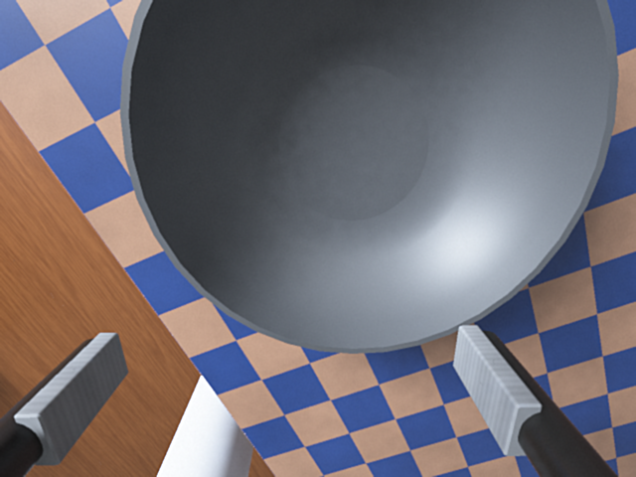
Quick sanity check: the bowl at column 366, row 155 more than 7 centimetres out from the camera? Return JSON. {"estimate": true}
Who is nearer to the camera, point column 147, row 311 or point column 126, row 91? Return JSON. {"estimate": "point column 126, row 91"}
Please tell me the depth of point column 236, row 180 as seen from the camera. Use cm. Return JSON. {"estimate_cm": 15.9}
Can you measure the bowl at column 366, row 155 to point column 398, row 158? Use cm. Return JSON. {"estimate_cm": 1.7}
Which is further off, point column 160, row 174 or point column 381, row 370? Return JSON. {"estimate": "point column 381, row 370"}
